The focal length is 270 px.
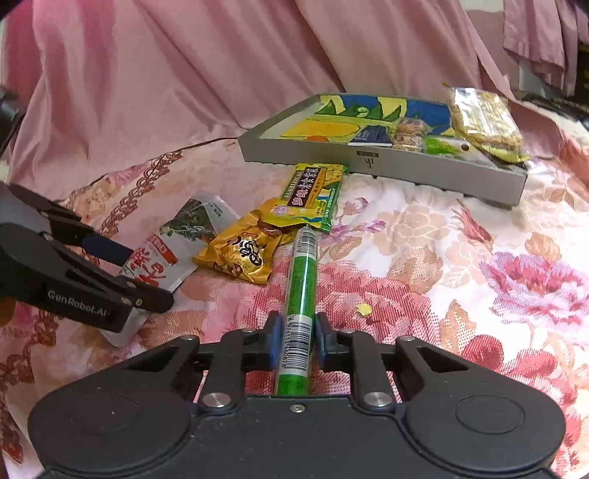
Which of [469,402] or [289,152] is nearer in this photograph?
[469,402]

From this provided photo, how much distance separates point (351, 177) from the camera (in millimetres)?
280

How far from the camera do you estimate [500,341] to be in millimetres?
126

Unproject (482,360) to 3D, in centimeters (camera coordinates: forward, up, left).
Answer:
(12.3, -6.1, -10.6)

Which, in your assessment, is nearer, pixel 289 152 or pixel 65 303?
pixel 65 303

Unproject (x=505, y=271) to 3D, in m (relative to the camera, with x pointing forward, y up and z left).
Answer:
(0.167, -0.013, -0.160)

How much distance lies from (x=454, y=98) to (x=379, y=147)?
11.4cm

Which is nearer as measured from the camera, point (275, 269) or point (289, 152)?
point (275, 269)

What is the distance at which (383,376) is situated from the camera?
67 millimetres

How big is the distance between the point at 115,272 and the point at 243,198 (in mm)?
153

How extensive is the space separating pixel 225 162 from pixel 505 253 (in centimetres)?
36.0

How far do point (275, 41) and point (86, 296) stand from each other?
53.9 cm

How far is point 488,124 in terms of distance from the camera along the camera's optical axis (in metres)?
0.201

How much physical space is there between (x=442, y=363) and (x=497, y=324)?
103 mm

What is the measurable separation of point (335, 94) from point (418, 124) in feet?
0.777

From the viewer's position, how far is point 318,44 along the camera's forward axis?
41.8cm

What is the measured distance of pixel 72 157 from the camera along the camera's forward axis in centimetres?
46.1

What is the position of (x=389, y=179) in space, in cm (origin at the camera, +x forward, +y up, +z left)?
(26.5, 7.6, -9.5)

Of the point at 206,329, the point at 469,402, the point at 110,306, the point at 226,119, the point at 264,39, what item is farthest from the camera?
the point at 226,119

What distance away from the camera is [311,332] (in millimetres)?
133

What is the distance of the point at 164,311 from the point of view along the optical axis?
0.179m

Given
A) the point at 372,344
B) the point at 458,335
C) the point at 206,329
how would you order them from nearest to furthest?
the point at 372,344
the point at 458,335
the point at 206,329

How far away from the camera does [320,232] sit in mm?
222
